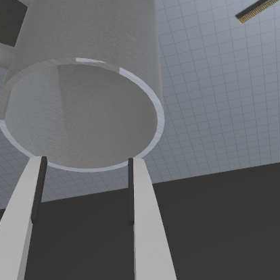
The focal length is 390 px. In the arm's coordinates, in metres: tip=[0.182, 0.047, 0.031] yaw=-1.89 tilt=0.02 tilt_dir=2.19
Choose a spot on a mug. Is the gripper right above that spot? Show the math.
Mug: at (72, 30)
Where the gripper would land: (102, 7)
Gap right in the picture ≈ -0.008 m
Gap up in the picture ≈ 0.030 m (as if seen from straight overhead; perspective puts the point's pixel below the landing spot)
Picture right, in the arm's axes = (cos(yaw), sin(yaw)) = (cos(-1.89), sin(-1.89)) = (-0.314, -0.949)
Picture up, in the arm's axes = (-sin(yaw), cos(yaw)) = (0.949, -0.314)
Move = gap right × picture right + gap up × picture up = -0.008 × (-0.314, -0.949) + 0.030 × (0.949, -0.314) = (0.031, -0.002) m
Target = tip + move = (0.182, 0.047) + (0.031, -0.002) = (0.213, 0.045) m
Distance to move = √(0.031² + (-0.002)²) = 0.031 m
Lined up (within 0.02 m)? 0.031 ≥ 0.02, so no
